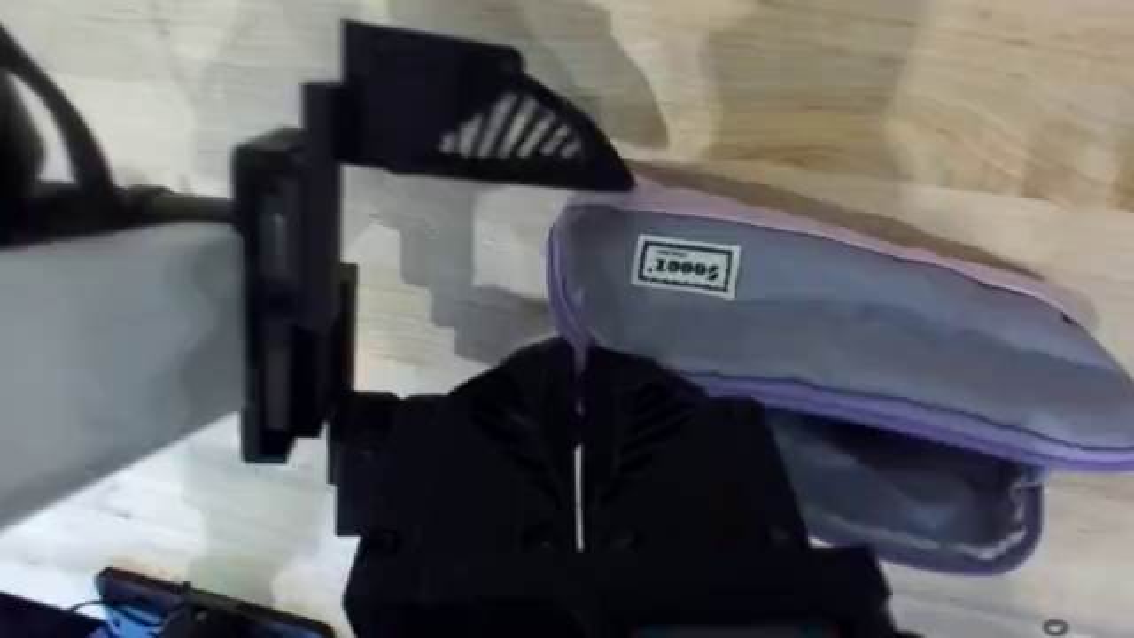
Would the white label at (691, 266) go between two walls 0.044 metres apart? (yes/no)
yes

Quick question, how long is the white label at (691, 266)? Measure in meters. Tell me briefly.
About 0.038 metres, I think.

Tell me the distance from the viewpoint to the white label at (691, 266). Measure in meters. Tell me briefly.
Maybe 0.244 metres.

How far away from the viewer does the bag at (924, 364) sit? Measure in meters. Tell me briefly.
Close to 0.216 metres.

